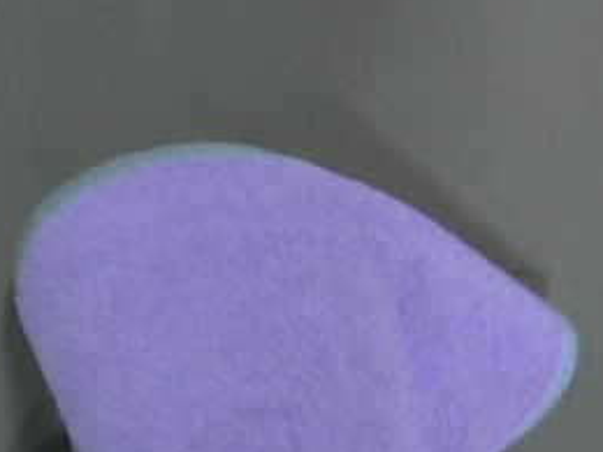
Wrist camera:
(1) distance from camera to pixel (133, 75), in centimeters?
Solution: 22.9 cm
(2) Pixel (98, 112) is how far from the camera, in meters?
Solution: 0.229 m
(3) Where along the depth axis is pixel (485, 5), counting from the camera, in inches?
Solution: 9.5 in
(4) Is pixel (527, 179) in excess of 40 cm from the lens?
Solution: no
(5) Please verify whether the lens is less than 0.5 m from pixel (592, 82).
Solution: yes
